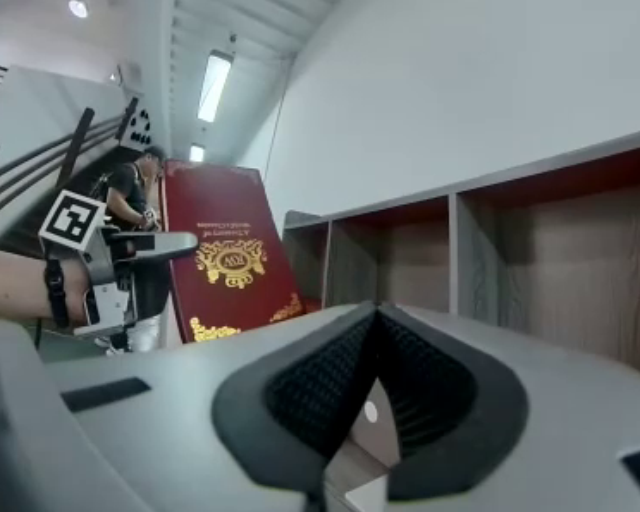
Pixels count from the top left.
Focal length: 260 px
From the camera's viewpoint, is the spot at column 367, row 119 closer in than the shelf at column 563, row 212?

no

